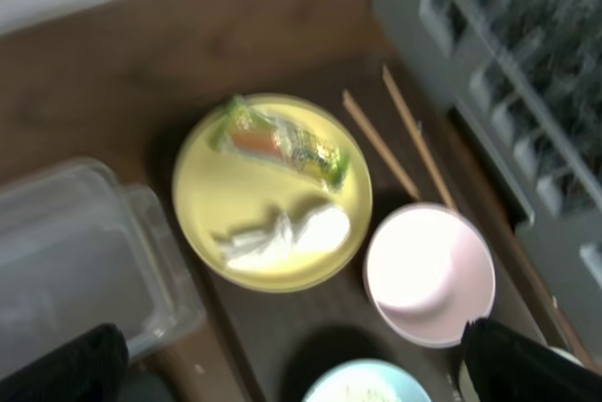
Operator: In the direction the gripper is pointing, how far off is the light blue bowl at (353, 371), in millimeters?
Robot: 152 millimeters
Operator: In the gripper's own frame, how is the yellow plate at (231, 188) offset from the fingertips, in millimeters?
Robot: Left 58 millimeters, then down 71 millimeters, then forward 265 millimeters
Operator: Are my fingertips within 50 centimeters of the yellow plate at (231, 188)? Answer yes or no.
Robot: Yes
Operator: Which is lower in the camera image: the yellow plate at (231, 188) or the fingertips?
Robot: The fingertips
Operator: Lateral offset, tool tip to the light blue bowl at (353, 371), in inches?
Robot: Right 2.1 inches
